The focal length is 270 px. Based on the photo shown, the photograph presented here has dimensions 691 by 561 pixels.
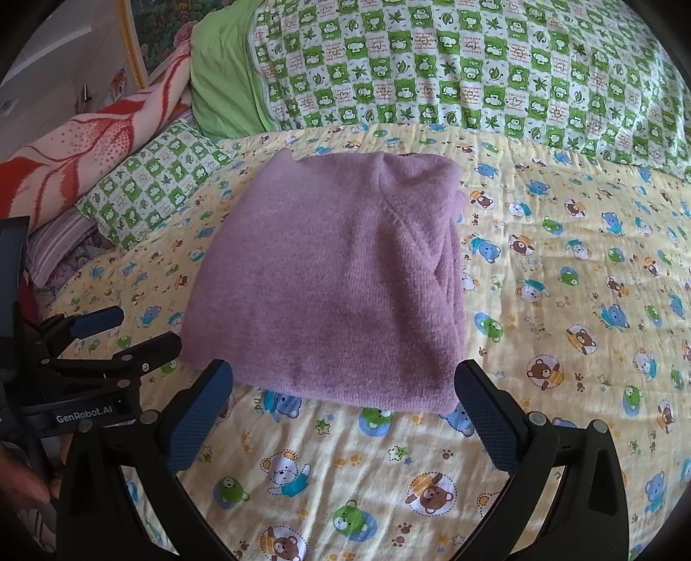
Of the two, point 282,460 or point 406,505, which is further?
point 282,460

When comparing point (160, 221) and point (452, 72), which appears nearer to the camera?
point (452, 72)

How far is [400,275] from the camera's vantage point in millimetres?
165

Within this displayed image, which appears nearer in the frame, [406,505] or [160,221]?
[406,505]

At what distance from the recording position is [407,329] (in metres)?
0.149

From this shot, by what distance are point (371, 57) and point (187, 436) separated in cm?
52.3

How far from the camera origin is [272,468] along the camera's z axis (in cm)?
14.0

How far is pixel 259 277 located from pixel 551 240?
0.986 ft

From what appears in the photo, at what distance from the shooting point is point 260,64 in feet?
1.250

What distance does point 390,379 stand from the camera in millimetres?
141

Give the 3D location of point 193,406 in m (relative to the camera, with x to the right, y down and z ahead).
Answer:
(-0.048, 0.039, 0.069)

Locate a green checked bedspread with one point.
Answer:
(475,74)

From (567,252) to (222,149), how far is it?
68.7cm

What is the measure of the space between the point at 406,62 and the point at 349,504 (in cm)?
54.8

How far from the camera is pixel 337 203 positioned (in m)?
0.230

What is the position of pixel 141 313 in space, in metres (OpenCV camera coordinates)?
(-0.263, 0.037, 0.273)

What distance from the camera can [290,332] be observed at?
17.0 cm

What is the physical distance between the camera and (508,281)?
21.7 centimetres
